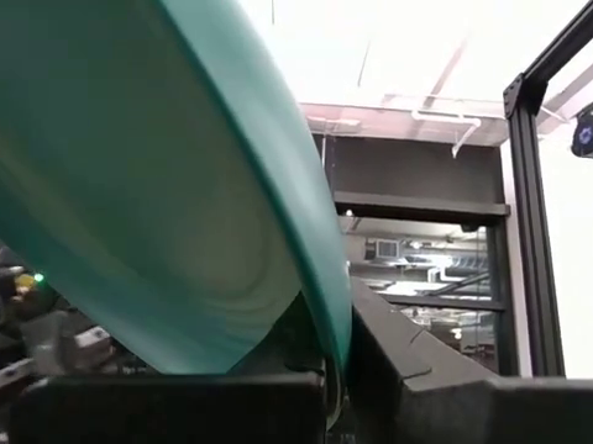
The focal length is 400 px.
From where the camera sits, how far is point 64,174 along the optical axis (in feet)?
0.460

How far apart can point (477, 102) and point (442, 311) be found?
64.21 inches

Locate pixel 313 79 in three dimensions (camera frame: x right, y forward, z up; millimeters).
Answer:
(109, 2675, 950)

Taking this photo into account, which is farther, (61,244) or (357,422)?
(61,244)

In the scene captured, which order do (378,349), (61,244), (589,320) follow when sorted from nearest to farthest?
(378,349)
(61,244)
(589,320)

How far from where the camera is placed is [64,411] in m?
0.034

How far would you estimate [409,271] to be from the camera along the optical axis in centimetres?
329.9

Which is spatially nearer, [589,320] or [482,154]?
[589,320]

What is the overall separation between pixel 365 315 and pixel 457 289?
3471 mm

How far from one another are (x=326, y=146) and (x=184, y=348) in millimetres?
3056

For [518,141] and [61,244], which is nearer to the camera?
[61,244]

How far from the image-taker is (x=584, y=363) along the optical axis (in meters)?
2.340

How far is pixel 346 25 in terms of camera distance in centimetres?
227.6

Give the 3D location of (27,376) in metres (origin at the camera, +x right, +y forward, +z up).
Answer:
(-0.185, 0.268, -0.107)

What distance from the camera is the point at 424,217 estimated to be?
310.6 cm

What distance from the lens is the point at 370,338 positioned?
0.235 ft

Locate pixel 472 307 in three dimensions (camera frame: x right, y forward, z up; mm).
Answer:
(1405, 3204, -687)

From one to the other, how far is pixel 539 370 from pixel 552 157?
2.688 metres

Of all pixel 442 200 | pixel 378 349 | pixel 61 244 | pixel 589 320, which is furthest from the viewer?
pixel 442 200

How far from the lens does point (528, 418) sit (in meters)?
0.035

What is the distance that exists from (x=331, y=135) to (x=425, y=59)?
0.907m

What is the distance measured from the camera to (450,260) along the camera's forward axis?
10.854ft

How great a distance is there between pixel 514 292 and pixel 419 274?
2.307ft
